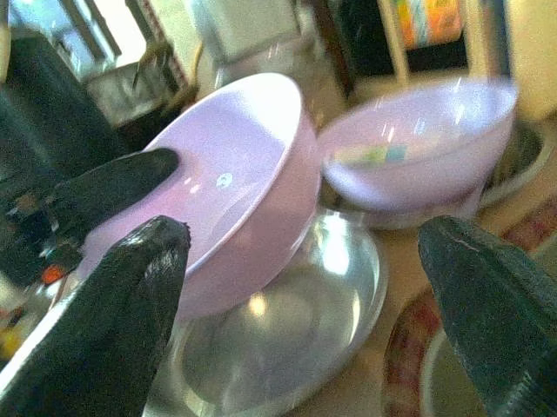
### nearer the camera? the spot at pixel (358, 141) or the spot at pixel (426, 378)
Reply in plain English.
I'd say the spot at pixel (426, 378).

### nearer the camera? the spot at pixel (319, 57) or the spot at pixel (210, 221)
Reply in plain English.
I'd say the spot at pixel (210, 221).

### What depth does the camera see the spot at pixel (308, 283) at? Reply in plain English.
23.8 centimeters.

